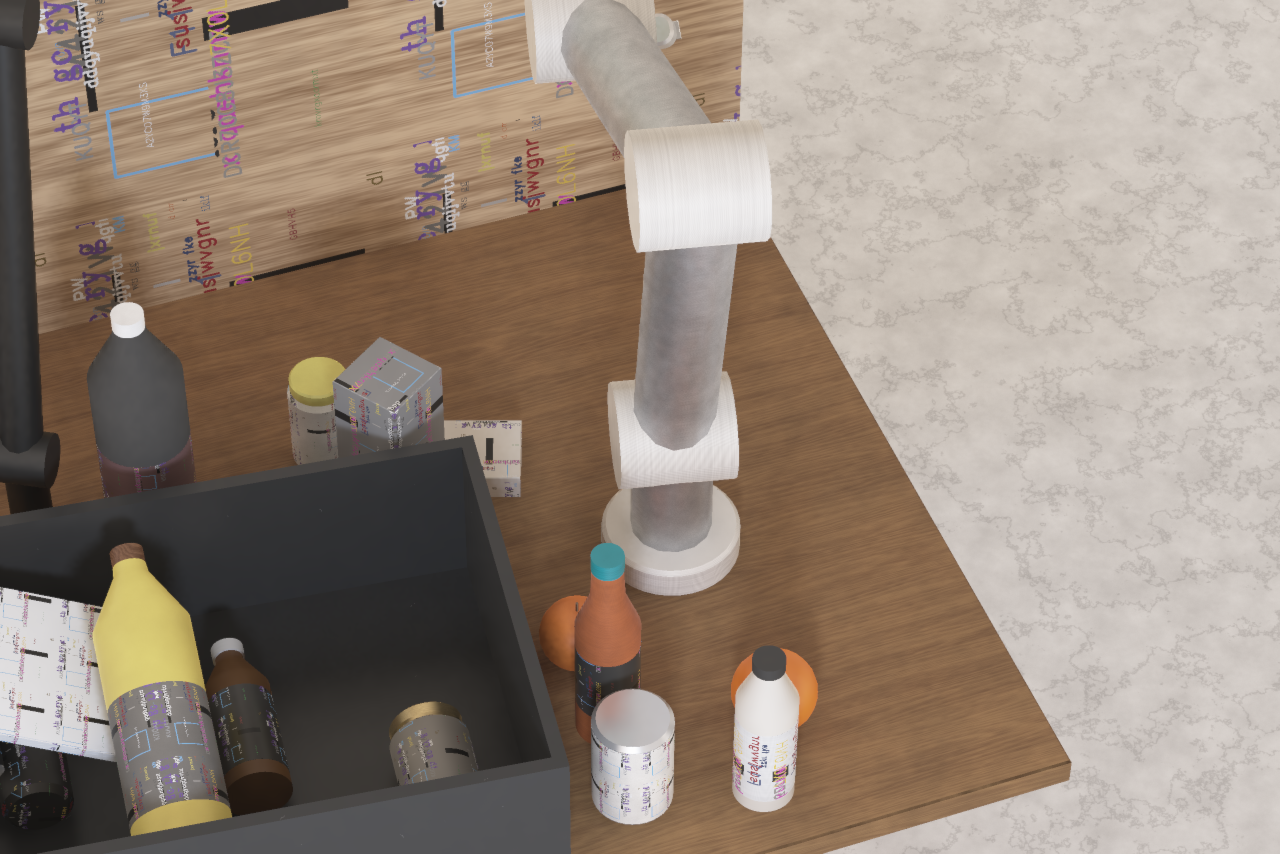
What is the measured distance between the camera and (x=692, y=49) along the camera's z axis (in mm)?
3799

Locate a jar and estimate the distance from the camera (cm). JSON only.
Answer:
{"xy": [313, 409], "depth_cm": 355.1}

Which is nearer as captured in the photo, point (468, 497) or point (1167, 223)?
point (468, 497)

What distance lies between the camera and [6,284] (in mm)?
3317

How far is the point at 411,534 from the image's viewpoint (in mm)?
3482

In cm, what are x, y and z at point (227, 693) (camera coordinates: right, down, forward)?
(-37.3, 24.1, 334.6)

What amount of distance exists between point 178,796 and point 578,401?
27.92 inches

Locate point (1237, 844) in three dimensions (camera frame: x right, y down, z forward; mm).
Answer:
(722, 505, 4475)

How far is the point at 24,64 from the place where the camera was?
10.564 feet

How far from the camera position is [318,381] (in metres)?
3.553

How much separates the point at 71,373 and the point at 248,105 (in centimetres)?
33.0

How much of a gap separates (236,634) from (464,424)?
0.325m

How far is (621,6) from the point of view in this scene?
3.309 metres

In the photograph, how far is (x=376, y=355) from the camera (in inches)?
135.89

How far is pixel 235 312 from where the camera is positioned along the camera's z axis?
3.775 m

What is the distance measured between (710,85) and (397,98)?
0.347m

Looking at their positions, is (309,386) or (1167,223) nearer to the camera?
(309,386)

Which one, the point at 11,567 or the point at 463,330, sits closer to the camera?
the point at 11,567
